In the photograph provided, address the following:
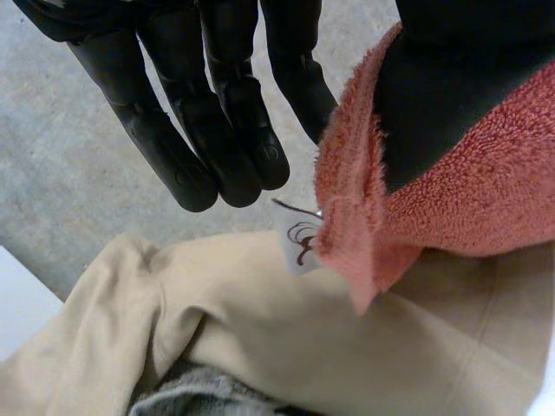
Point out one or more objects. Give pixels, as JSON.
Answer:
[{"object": "white label", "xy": [295, 238]}]

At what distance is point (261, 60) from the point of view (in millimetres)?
526

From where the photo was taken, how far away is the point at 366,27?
56.7 cm

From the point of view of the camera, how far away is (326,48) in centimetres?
55.8

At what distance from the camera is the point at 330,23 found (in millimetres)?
554

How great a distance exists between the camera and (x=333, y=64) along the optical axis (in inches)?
22.25

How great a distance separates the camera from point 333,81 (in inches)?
22.47

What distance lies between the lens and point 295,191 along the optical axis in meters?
0.564
